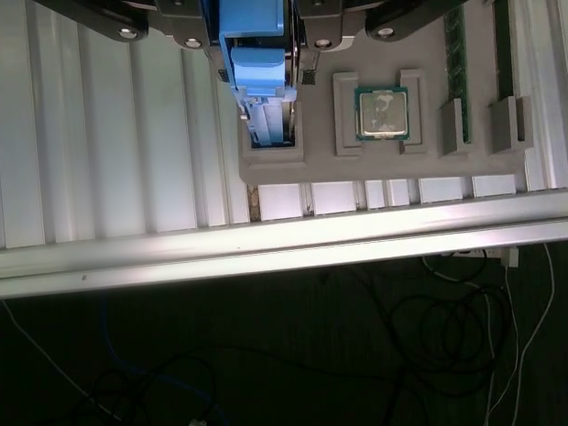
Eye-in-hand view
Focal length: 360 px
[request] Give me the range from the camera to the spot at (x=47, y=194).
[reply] 277 millimeters
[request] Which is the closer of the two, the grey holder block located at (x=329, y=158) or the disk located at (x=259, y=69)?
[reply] the disk
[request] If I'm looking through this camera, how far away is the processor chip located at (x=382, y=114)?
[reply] 248 millimeters
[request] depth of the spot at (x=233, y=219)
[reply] 272 millimeters
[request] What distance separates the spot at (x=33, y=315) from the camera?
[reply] 1147 millimeters
